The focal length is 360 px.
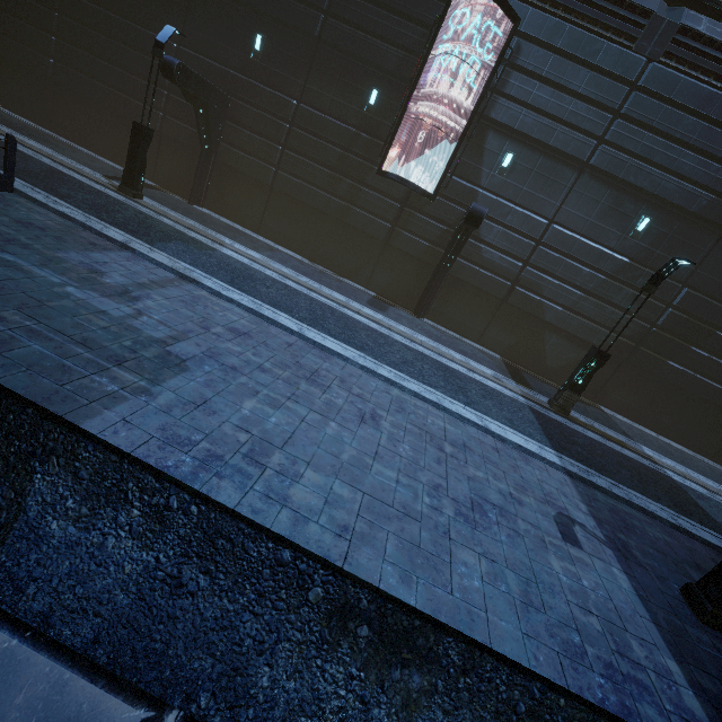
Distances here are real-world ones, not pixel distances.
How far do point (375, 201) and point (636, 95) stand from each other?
10.3 m

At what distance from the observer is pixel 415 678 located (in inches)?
139

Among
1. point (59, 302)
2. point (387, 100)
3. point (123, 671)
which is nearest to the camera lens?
point (123, 671)

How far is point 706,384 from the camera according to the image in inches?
618

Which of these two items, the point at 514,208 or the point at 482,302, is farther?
the point at 482,302

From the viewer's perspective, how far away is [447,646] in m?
3.61

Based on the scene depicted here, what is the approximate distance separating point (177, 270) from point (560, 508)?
9878mm

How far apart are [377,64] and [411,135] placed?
2941mm

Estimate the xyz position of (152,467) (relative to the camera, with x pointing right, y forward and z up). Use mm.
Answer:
(-2168, 3760, -1110)

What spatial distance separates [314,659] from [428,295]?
568 inches

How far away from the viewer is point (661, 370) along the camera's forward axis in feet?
52.2

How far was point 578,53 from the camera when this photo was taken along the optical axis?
13289mm

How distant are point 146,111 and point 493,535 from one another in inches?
867

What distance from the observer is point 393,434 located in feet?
21.0

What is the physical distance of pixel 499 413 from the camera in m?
9.84

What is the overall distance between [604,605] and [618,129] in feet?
53.6

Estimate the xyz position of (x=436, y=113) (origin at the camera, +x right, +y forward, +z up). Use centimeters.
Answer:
(310, 1490, 1022)

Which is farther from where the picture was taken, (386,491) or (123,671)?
(386,491)

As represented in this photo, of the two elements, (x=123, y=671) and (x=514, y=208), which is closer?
(x=123, y=671)

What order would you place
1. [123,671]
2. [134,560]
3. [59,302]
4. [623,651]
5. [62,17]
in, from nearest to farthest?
1. [123,671]
2. [134,560]
3. [623,651]
4. [59,302]
5. [62,17]

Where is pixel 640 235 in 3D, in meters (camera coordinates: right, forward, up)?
(11.41, 14.75, 5.14)

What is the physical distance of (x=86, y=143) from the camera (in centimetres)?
1822

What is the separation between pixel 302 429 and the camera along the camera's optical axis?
5.42 metres
